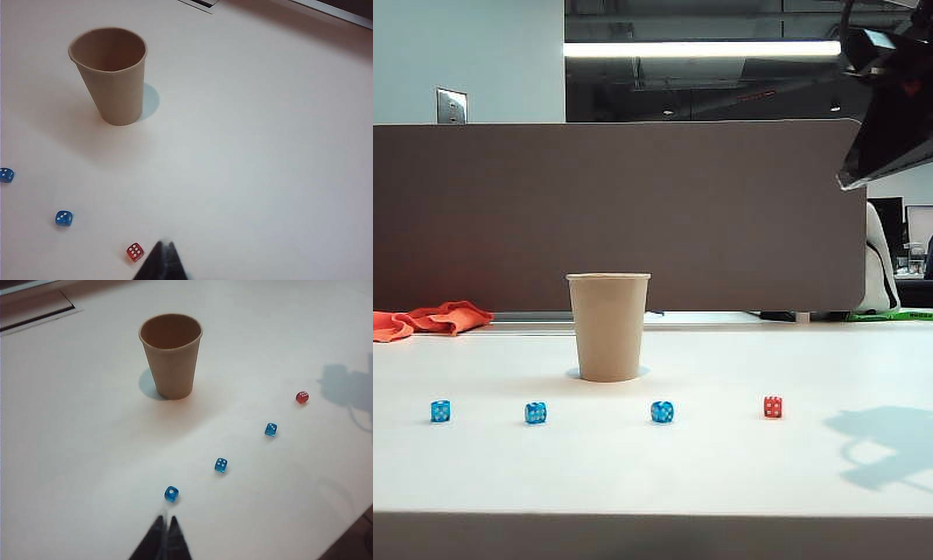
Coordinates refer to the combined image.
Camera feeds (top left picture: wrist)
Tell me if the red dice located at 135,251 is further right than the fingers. nope
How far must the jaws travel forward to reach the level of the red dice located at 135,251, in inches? about 3.4in
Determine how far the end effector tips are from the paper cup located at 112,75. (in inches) about 7.8in
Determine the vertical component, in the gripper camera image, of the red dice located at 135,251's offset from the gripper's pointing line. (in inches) down 5.0in
